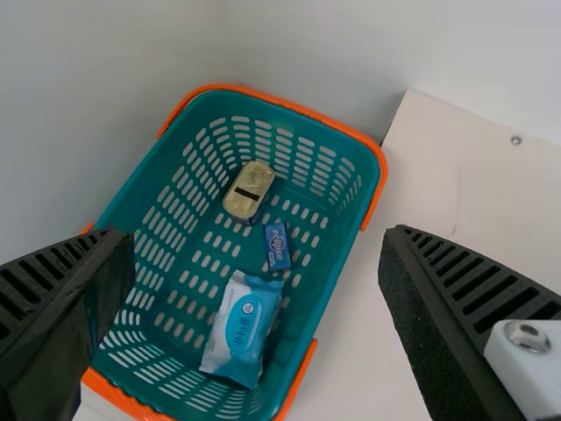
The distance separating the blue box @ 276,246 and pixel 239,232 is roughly 7 centimetres.
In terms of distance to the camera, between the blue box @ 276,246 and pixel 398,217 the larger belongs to the blue box @ 276,246.
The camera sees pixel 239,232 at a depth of 58 centimetres.
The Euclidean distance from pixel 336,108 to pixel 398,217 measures 27 centimetres.
